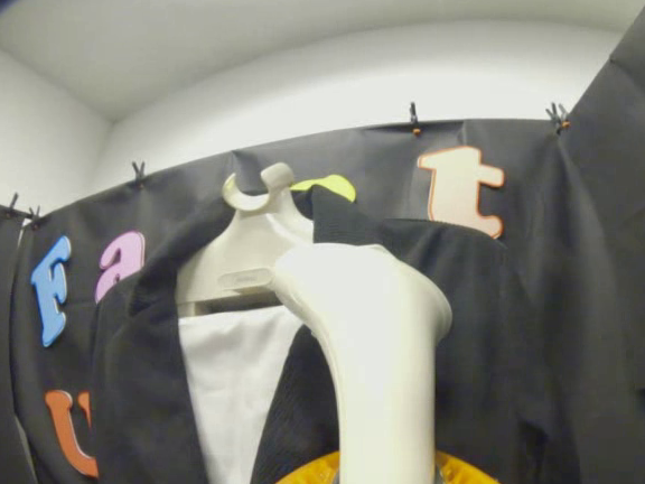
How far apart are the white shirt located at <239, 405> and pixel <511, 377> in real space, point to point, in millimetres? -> 182 mm.
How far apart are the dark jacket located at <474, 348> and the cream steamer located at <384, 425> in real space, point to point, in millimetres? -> 122 mm.
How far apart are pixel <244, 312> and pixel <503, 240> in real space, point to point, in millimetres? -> 603 mm.
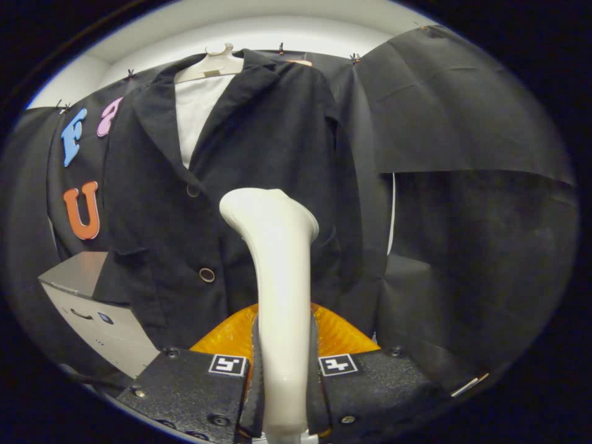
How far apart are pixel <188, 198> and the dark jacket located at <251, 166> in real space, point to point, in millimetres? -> 96 mm.
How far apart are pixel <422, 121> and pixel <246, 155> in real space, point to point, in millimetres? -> 589 mm.
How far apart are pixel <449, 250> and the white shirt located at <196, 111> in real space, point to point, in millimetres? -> 769 mm.
